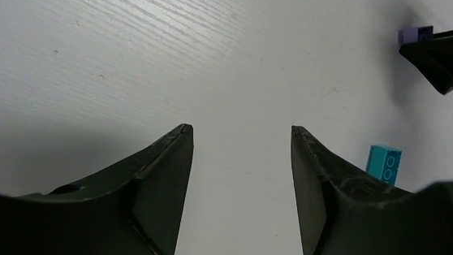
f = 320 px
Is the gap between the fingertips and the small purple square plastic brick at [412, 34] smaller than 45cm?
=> yes
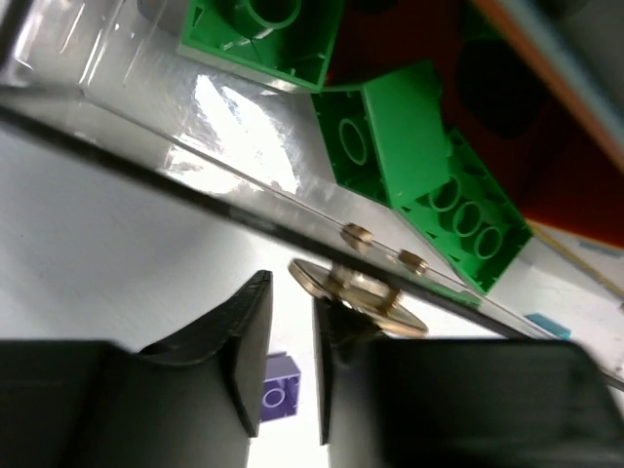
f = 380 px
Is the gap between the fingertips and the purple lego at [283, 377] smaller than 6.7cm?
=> no
